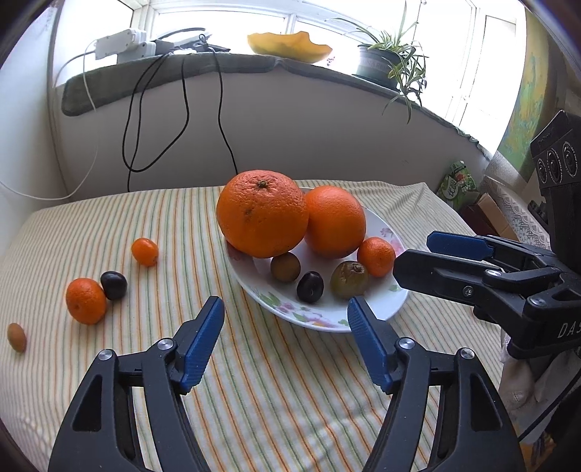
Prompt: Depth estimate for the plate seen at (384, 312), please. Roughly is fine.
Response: roughly 6 inches

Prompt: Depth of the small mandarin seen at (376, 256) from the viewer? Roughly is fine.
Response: roughly 7 inches

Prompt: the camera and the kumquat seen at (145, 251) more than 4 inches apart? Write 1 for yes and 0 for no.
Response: 1

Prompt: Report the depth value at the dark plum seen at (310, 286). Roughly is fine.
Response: roughly 7 inches

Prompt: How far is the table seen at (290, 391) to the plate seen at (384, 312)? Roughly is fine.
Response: roughly 4 inches

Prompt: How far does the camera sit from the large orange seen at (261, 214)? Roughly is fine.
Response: roughly 6 inches

